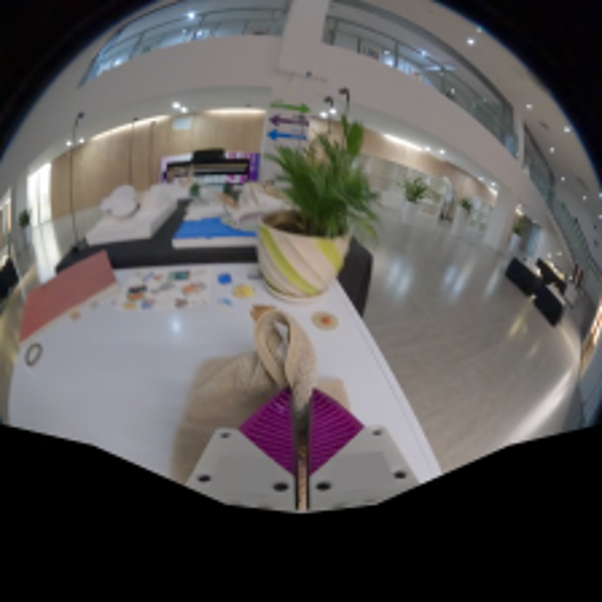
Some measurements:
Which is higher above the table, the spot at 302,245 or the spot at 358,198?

the spot at 358,198

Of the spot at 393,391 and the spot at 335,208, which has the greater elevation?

the spot at 335,208

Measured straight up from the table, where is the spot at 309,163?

about 26.2 centimeters

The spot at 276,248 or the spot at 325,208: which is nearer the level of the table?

the spot at 276,248

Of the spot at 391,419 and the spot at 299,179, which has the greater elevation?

the spot at 299,179

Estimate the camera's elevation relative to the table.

about 28.4 centimeters

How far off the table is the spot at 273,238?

about 13.4 centimeters

